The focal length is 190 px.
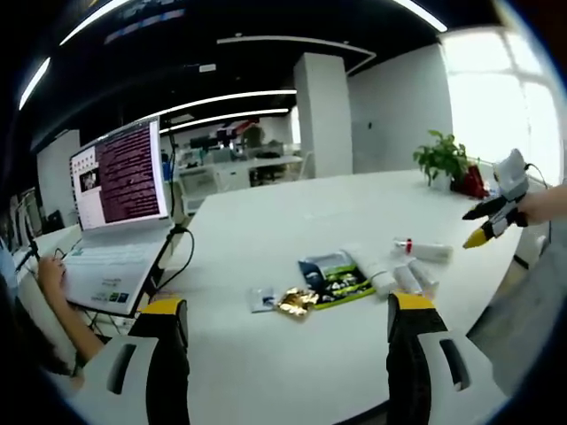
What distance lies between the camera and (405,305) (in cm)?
7.8

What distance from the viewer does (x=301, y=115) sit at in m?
3.013

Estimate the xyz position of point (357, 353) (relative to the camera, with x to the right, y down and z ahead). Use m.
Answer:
(0.100, 0.204, 0.197)

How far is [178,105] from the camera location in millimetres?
3846

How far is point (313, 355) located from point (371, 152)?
3.772m

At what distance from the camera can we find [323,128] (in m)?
2.793

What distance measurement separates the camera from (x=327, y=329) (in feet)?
0.819

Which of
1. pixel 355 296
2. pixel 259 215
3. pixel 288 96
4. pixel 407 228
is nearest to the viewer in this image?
pixel 355 296

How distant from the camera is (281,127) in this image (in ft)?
18.532

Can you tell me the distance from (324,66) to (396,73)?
124.3cm

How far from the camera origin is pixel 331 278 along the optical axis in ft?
1.177

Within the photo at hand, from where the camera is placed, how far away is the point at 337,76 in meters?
2.514

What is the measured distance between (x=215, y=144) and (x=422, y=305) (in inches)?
227.97

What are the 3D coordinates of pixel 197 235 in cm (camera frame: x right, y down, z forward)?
(-31.6, 8.7, 60.2)

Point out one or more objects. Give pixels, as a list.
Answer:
- open laptop [119,221]

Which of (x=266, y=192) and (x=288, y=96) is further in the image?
(x=288, y=96)

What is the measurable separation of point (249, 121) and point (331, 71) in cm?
317.4

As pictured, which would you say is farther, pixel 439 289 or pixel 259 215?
pixel 259 215
